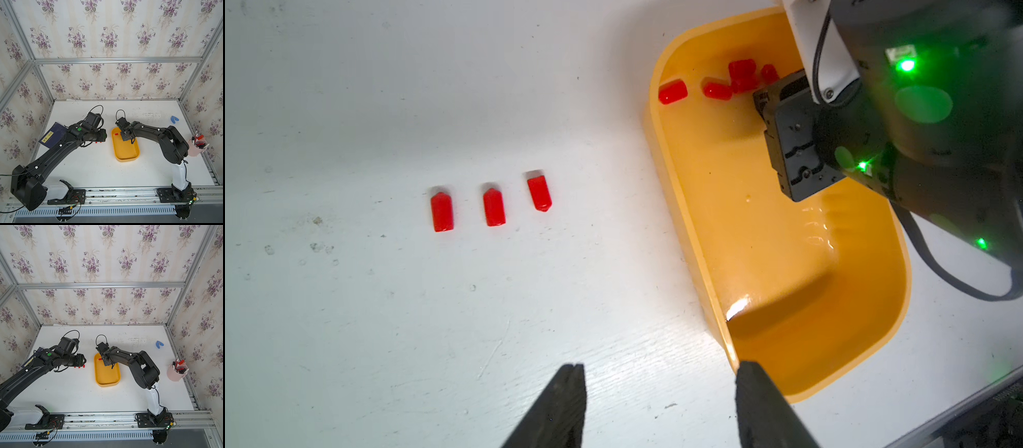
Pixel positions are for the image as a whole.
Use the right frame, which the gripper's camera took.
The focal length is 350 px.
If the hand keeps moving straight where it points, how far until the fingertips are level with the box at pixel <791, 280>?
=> 175 millimeters
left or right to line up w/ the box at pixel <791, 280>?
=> Right
